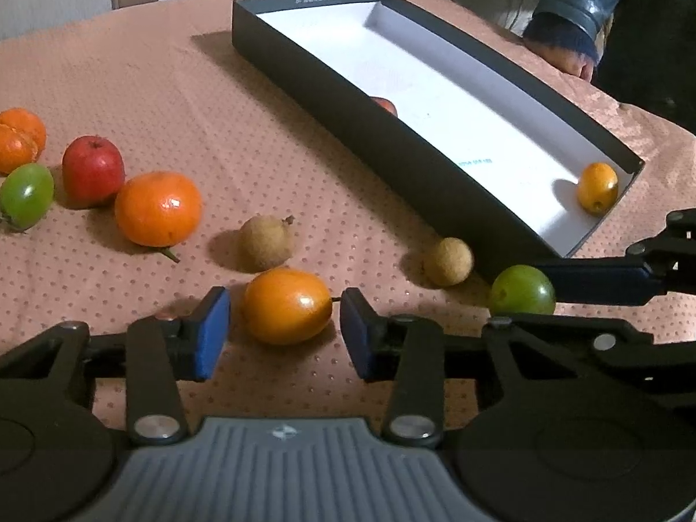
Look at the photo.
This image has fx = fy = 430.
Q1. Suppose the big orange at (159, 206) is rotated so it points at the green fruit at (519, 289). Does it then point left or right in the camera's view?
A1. right

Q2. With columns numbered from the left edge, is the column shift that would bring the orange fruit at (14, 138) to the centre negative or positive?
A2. positive

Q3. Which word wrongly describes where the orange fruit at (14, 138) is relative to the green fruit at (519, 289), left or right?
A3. right

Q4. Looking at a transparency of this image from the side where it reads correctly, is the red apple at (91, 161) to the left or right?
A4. left

